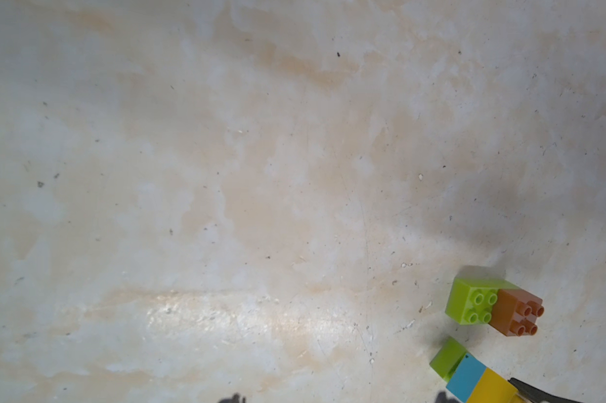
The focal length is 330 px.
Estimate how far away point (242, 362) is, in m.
0.221
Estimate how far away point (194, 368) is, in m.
0.209
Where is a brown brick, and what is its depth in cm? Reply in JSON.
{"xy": [517, 311], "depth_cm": 26.2}
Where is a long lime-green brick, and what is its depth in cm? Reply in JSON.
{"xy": [473, 299], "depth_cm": 26.3}
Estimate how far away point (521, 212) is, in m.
0.288
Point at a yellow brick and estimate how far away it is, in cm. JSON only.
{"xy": [490, 394], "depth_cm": 23.8}
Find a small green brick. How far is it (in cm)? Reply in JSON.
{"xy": [446, 359], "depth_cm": 28.8}
